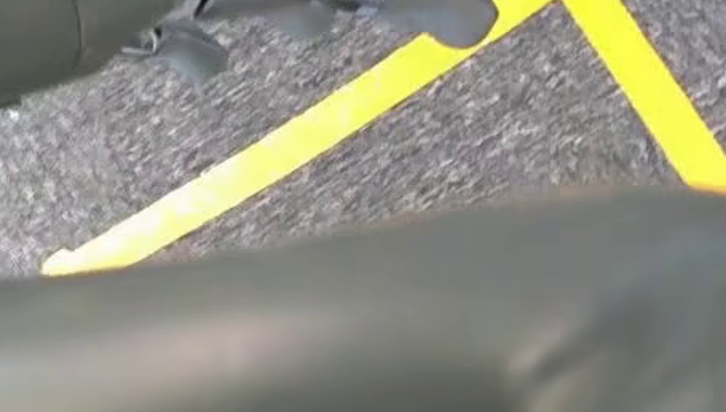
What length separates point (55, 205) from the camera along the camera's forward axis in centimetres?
74.3

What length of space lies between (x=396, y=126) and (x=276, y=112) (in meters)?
0.132

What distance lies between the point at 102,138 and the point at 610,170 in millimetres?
555

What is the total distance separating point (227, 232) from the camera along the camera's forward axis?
749 mm

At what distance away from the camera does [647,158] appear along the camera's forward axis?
766 mm

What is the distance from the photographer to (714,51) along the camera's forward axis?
2.511 ft

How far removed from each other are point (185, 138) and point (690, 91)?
1.761 feet

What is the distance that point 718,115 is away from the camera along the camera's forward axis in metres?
0.766

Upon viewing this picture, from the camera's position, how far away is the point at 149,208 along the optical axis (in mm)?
747

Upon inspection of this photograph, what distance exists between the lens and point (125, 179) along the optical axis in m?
0.749

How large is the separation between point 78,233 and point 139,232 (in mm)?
71

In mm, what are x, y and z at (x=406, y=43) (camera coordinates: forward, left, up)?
(769, -44, 177)

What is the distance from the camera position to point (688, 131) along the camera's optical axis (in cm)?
76.0

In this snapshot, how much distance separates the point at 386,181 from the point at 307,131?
0.103 metres

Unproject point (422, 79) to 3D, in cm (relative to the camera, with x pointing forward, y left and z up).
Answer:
(76.3, -6.0, 13.7)

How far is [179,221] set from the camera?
749mm

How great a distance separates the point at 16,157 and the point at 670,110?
2.335 ft

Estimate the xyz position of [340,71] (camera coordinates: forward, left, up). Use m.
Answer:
(0.764, 0.028, 0.148)
